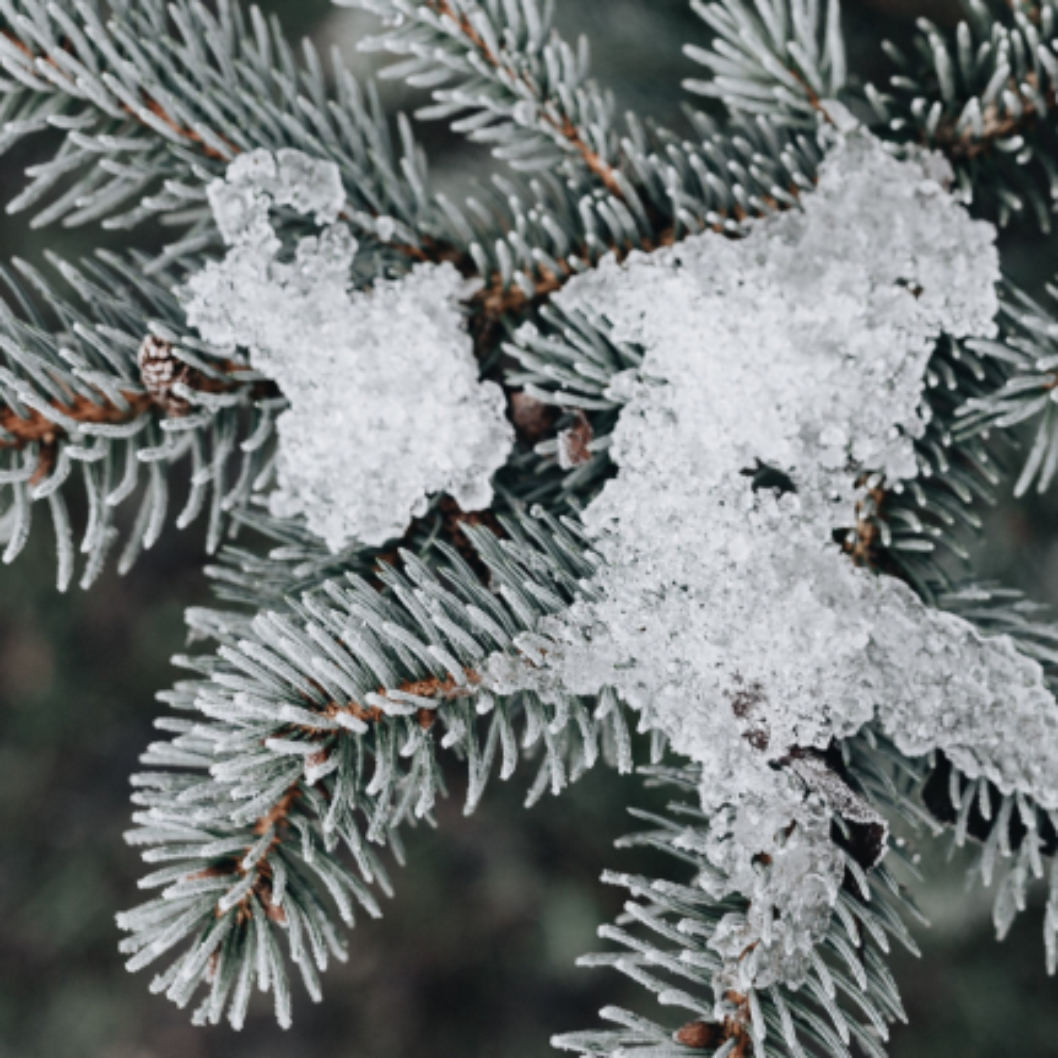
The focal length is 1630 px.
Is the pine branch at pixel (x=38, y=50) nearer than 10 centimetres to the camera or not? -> no
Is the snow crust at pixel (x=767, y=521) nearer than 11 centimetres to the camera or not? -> no
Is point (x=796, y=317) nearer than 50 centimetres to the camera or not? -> yes
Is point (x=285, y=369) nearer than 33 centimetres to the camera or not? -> yes
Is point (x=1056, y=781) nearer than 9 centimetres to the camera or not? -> no
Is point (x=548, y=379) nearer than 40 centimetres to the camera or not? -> yes
